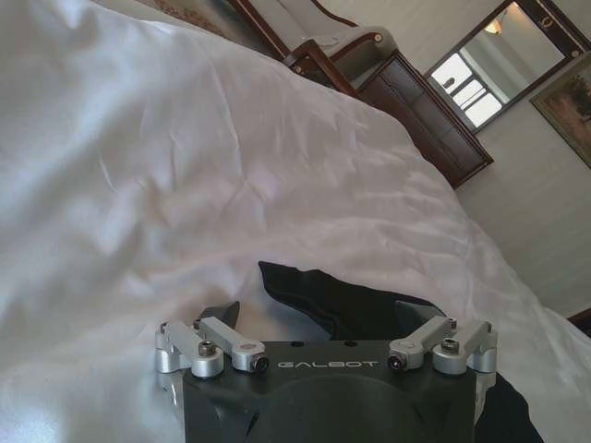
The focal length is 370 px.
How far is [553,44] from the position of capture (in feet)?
9.193

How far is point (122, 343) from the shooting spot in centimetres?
14.3

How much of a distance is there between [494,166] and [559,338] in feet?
8.236

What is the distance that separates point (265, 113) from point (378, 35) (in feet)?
8.761

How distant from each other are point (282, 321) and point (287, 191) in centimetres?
14.6

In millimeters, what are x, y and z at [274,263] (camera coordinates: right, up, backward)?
(-15, -24, -240)

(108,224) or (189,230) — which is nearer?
(108,224)

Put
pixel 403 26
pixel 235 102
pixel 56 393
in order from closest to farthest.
pixel 56 393 → pixel 235 102 → pixel 403 26

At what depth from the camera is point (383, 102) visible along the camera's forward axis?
9.665 ft

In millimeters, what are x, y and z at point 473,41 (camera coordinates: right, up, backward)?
(1460, 1533, -2995)

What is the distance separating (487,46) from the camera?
2970 millimetres

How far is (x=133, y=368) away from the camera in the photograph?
13.7cm

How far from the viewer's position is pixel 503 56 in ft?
9.661

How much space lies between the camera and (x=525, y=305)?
100.6 centimetres

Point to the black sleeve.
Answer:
[342, 299]

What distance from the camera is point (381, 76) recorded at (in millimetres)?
2910

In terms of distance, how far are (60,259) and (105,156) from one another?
0.214 feet

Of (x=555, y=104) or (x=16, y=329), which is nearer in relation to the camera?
(x=16, y=329)
